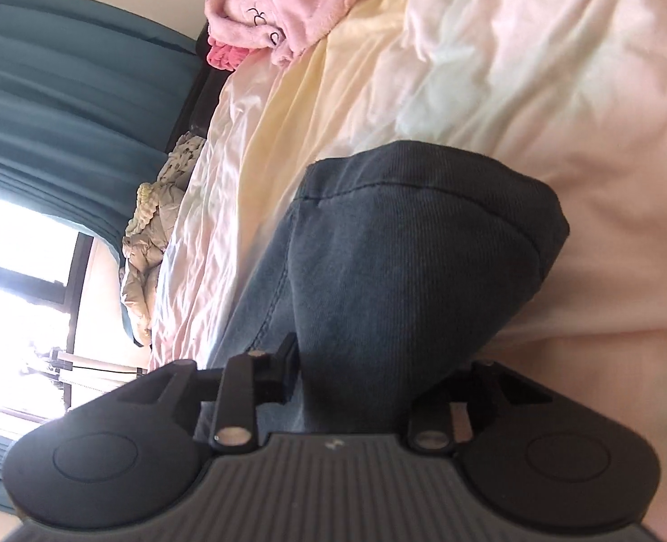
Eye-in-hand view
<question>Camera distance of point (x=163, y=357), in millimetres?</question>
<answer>503 millimetres.</answer>
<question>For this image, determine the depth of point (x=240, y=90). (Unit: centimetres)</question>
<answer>50.2 centimetres.</answer>
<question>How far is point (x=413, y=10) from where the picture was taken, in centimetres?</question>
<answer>21.2 centimetres.</answer>
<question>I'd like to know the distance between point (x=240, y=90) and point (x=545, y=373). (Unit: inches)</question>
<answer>22.8 inches.</answer>
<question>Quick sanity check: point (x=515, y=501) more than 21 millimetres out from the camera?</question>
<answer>Yes.</answer>
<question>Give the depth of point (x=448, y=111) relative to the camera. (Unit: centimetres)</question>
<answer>18.3 centimetres.</answer>
